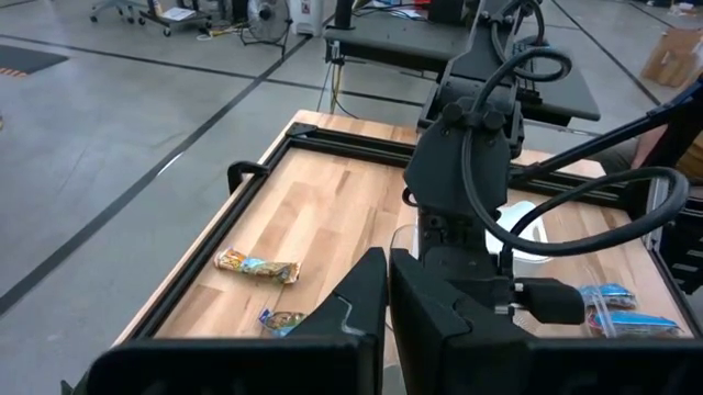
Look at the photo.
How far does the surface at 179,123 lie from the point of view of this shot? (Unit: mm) Somewhere near 2514 millimeters.
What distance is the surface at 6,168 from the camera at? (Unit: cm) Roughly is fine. 201 centimeters from the camera.
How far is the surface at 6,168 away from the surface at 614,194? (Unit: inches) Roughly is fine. Around 112 inches.
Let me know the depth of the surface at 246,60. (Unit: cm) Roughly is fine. Approximately 346 centimeters.
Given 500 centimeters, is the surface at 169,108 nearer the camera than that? Yes.
